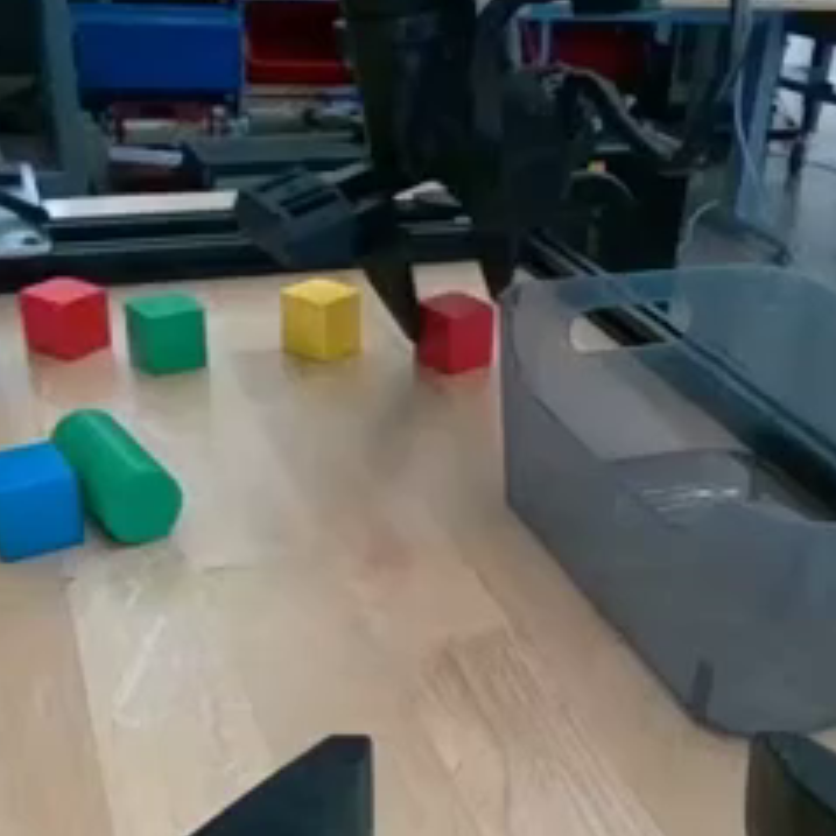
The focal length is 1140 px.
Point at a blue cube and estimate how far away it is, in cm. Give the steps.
Pixel: (22, 477)
Edges: (18, 450), (37, 549)
Size in the image = √((37 - 18)² + (549 - 450)²) = 101 px
Actual size ≈ 3.6 cm
Distance from the camera = focal length · actual size / size in the image = 1140 · 3.6 / 101 = 40.6 cm
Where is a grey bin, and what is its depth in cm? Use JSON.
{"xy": [802, 452], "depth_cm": 47.8}
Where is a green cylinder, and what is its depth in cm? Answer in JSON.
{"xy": [134, 494], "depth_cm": 41.0}
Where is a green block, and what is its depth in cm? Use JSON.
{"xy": [162, 316], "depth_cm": 53.9}
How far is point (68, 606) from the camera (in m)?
0.39
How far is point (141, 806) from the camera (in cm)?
31.0
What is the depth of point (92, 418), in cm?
43.9
